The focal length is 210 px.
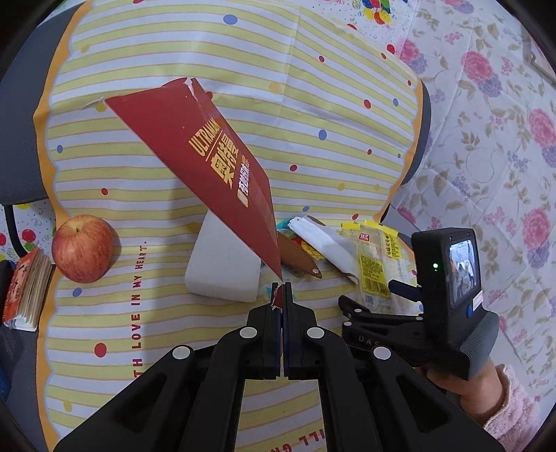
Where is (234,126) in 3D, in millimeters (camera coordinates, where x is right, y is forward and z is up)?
(-48, 200, 115)

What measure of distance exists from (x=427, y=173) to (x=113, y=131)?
711 mm

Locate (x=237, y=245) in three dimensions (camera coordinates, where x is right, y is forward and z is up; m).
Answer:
(-0.042, 0.210, -0.009)

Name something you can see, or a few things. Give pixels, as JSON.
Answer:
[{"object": "flat red cardboard box", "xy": [208, 167]}]

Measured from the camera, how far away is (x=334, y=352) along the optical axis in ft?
0.214

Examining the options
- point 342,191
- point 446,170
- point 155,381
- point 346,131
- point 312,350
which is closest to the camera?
point 155,381

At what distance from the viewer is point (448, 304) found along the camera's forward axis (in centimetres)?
10.8

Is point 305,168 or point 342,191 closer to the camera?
point 305,168

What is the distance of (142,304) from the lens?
0.172 metres

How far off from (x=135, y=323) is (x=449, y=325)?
258 mm

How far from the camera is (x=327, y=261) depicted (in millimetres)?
290

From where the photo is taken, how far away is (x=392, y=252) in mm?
332

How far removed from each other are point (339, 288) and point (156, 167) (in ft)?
0.829

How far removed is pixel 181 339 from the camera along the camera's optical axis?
155 mm

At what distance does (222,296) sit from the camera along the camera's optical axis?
0.635 feet

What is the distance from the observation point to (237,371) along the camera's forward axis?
58 millimetres

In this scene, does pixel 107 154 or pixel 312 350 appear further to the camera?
pixel 107 154

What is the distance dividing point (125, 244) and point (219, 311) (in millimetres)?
157
